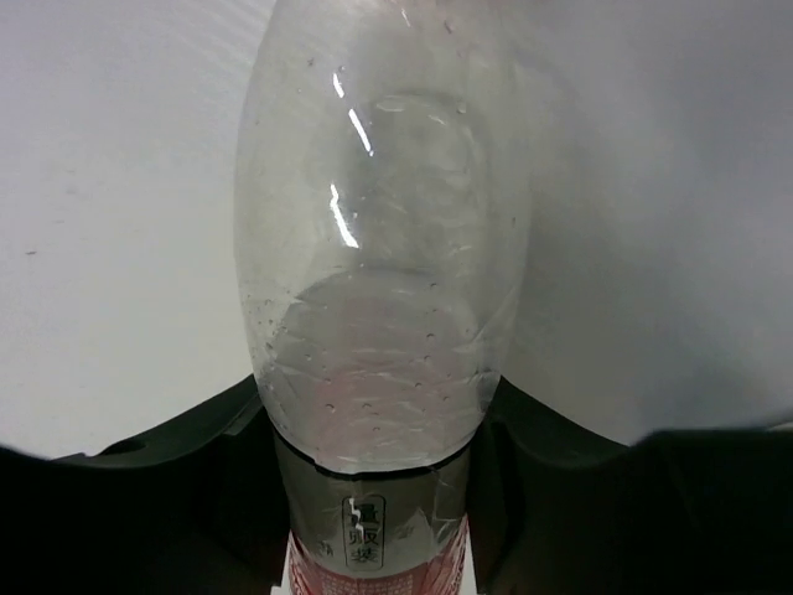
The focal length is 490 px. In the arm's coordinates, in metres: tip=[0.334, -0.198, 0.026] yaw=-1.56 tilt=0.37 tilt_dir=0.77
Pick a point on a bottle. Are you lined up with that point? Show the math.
Bottle: pixel (414, 298)
Where the gripper would land: (379, 358)
Offset right in the image ≈ 0.020 m
Offset up in the image ≈ 0.050 m
Image right, in the arm's axes = (cos(yaw), sin(yaw)) = (cos(-1.56), sin(-1.56)) = (0.011, -1.000)
Image up, in the arm's axes = (-sin(yaw), cos(yaw)) = (1.000, 0.011)
Move = offset right * image right + offset up * image up = 0.020 * (0.011, -1.000) + 0.050 * (1.000, 0.011) = (0.050, -0.019) m
New position = tip + move = (0.334, -0.198) + (0.050, -0.019) = (0.384, -0.217) m
Distance to move = sqrt(0.050^2 + (-0.019)^2) = 0.053 m
Lined up (within 0.02 m)? 0.053 >= 0.02, so no
